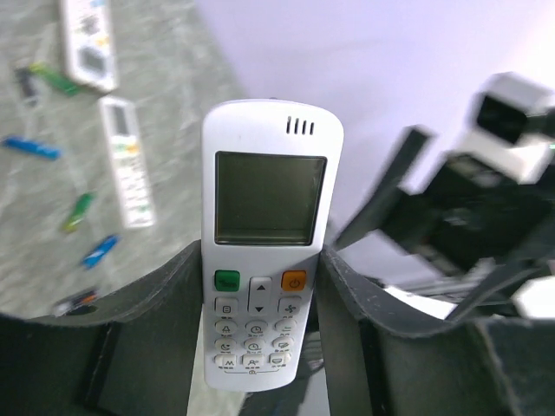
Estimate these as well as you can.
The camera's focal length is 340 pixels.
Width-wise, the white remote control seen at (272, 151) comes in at 5cm.
